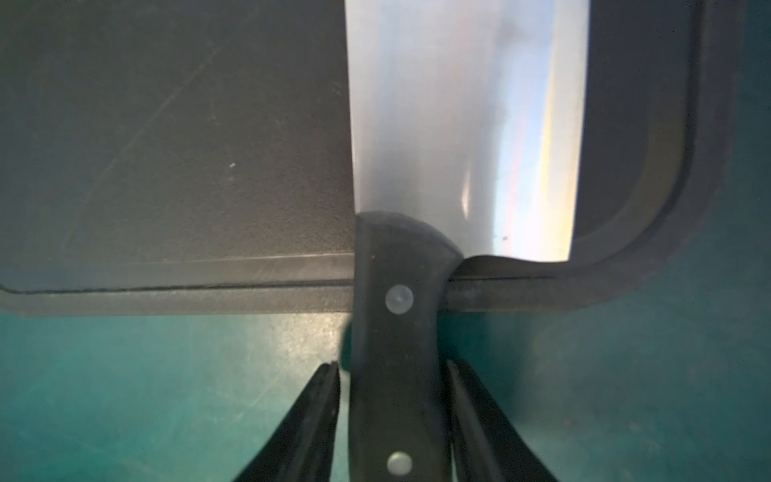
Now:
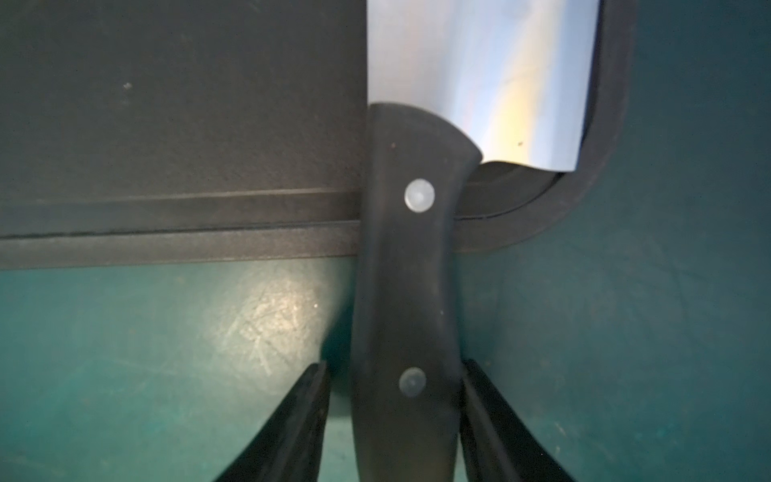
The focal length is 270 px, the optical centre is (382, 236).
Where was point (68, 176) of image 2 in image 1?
[186, 240]
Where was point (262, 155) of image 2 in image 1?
[343, 219]
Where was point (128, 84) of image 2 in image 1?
[233, 164]
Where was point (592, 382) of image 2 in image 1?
[692, 451]
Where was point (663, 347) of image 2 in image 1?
out of view
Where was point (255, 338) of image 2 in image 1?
hidden
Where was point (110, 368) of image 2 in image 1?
[214, 399]
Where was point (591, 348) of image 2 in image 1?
[690, 414]
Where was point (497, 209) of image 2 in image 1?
[577, 267]
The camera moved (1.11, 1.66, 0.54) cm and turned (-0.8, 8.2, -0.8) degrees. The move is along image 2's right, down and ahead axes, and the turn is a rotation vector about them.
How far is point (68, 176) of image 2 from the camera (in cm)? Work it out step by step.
Match in image 1: (186, 240)
Lens distortion: small
Without the rotation = (186, 240) rotated by (0.8, -8.2, 0.8) degrees = (120, 233)
Parallax in y = 233 − 176 = 57 px
Pixels from centre = 233 − 236 = -3 px
Depth = (focal length × move down − pixels from centre × move ahead) / parallax = (270 × 1.66 − (-3) × 0.54) / 57 = (448.2 − (-1.62)) / 57 = 449.82 / 57 = 7.9 cm
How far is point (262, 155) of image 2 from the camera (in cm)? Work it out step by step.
Match in image 1: (343, 219)
Lens distortion: small
Without the rotation = (343, 219) rotated by (0.8, -8.2, 0.8) degrees = (303, 214)
Parallax in y = 214 − 155 = 59 px
Pixels from centre = 214 − 236 = -22 px
Depth = (focal length × move down − pixels from centre × move ahead) / parallax = (270 × 1.66 − (-22) × 0.54) / 59 = (448.2 − (-11.88)) / 59 = 460.08 / 59 = 7.8 cm
